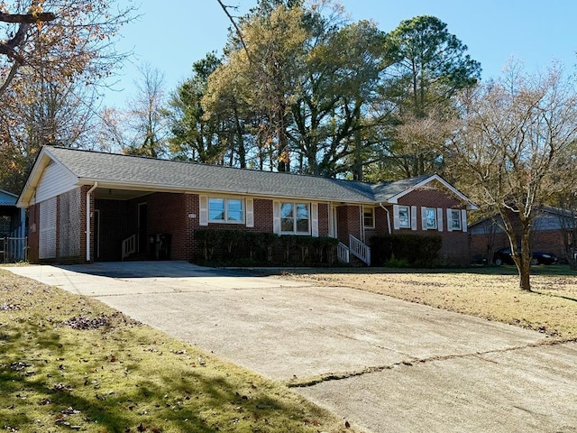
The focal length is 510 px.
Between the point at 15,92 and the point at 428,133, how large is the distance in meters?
11.2

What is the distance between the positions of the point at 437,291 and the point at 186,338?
7.59 metres

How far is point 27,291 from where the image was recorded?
945 centimetres

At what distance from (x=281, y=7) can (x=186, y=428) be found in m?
16.2

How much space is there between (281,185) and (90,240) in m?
8.81

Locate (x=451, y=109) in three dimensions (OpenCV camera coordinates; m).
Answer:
(5.99, -3.93, 18.89)

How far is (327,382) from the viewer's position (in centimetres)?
486

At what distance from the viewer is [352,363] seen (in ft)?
18.3

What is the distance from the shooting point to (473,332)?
312 inches

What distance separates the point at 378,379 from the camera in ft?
16.8

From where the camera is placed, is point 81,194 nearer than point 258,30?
No

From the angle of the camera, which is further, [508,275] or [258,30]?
[508,275]

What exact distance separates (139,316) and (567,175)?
11.9 m

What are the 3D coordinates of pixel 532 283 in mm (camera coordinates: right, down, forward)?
(7525, 2073, 15844)

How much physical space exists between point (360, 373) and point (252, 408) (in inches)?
61.2

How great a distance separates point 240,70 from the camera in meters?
16.5

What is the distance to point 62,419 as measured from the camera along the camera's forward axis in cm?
358

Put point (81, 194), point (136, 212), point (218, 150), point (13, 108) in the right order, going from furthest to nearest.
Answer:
point (218, 150) → point (136, 212) → point (81, 194) → point (13, 108)

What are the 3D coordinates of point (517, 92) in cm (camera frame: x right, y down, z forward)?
(567, -307, 1273)

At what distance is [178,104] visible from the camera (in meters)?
39.4

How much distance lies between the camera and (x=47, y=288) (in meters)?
10.1

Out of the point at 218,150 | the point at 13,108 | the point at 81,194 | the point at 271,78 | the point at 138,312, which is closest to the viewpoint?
the point at 138,312
